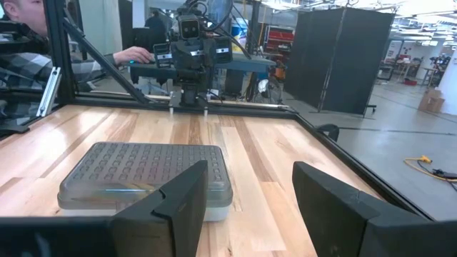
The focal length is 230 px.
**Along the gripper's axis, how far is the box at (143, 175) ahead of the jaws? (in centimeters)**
Looks like 16.6 centimeters.

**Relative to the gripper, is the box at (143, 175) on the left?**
yes

